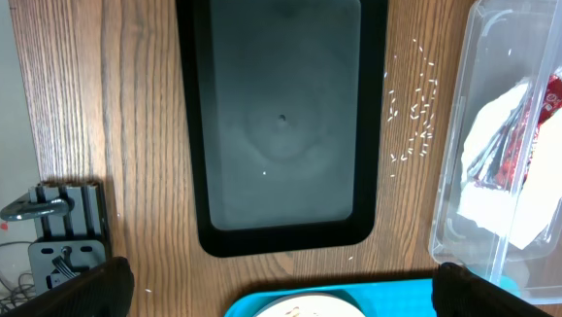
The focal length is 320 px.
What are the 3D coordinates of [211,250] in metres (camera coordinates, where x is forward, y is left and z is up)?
(0.350, 0.078, -0.102)

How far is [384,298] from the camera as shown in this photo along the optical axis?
0.412 meters

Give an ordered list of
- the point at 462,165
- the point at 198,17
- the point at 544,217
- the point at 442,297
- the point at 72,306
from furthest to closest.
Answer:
the point at 544,217 → the point at 462,165 → the point at 198,17 → the point at 442,297 → the point at 72,306

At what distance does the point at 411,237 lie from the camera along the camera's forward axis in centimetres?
39.9

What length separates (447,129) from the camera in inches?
14.53

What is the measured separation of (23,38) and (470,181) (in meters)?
0.478

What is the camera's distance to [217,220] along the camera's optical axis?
35.2 centimetres

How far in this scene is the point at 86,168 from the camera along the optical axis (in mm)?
318

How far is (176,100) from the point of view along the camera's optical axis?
12.43 inches

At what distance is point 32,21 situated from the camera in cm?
28.1

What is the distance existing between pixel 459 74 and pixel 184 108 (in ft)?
0.998

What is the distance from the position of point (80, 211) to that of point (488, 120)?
1.442 ft

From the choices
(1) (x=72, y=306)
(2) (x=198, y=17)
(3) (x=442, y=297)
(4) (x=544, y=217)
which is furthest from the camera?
(4) (x=544, y=217)

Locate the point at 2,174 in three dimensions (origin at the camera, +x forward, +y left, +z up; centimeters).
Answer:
(96.4, 85.0, -4.9)

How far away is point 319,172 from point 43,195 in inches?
10.89

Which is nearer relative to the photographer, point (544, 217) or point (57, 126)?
point (57, 126)

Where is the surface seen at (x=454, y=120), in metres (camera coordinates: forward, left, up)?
(0.363, -0.202, 0.045)

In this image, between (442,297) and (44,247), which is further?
(44,247)

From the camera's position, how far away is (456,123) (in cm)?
36.3

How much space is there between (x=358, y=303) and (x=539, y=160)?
279mm

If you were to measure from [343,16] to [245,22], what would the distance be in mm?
100

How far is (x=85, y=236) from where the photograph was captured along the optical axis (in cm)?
31.2
